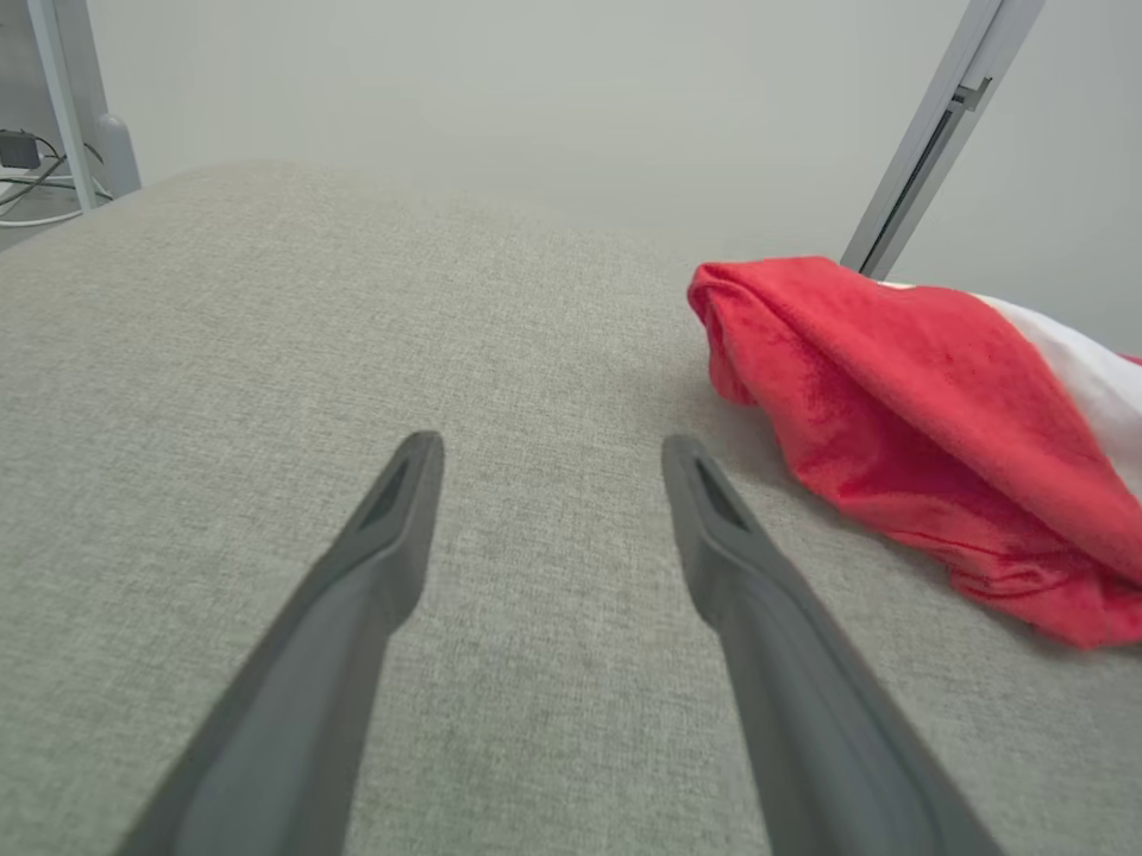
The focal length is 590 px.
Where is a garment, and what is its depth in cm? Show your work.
Position in the image: (979, 441)
Edges: (970, 597), (1087, 338)
Size in the image = √((1087 - 970)² + (597 - 338)²) = 284 px
Actual size ≈ 9.3 cm
Distance = focal length · actual size / size in the image = 590 · 9.3 / 284 = 19.3 cm
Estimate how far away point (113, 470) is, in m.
0.182
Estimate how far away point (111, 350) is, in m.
0.224
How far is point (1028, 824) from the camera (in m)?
0.149
